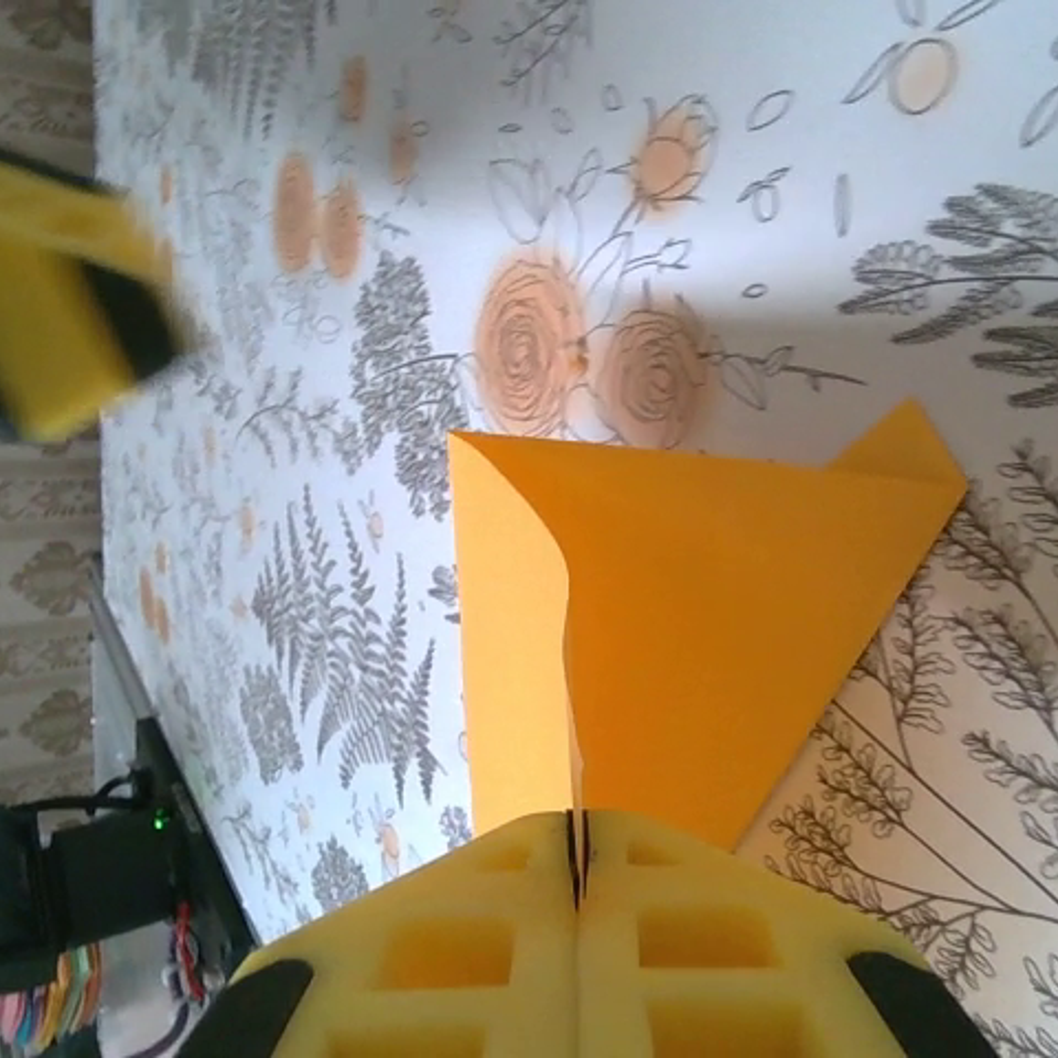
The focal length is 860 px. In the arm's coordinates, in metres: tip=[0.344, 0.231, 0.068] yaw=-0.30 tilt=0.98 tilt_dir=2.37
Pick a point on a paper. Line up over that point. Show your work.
Paper: at (737, 620)
Going straight down, the gripper lands at: (879, 749)
Offset right in the picture ≈ -0.010 m
Offset up in the picture ≈ 0.021 m
Picture right, in the arm's axes = (cos(yaw), sin(yaw)) = (cos(-0.30), sin(-0.30)) = (0.955, -0.296)
Picture up, in the arm's axes = (-sin(yaw), cos(yaw)) = (0.296, 0.955)
Move = offset right · picture right + offset up · picture up = -0.010 · (0.955, -0.296) + 0.021 · (0.296, 0.955) = (-0.003, 0.023) m
New position = tip + move = (0.344, 0.231) + (-0.003, 0.023) = (0.341, 0.254) m
Length of the move = √((-0.003)² + 0.023²) = 0.023 m
Already lined up (within 0.02 m)? 0.023 ≥ 0.02, so no
